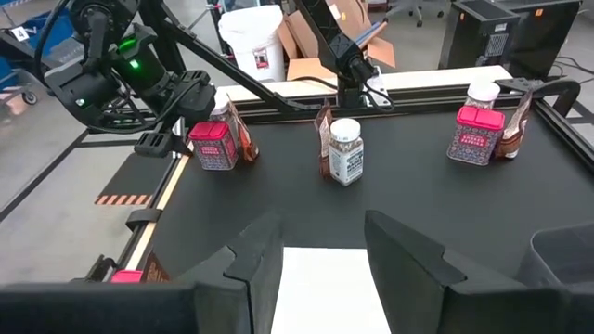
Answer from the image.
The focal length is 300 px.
**What are the components, in inches, of the vector that starts at the fingertips and ends at the jar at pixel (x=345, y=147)? Use camera axes x right, y forward, z up.**
2.4, 13.7, 1.9

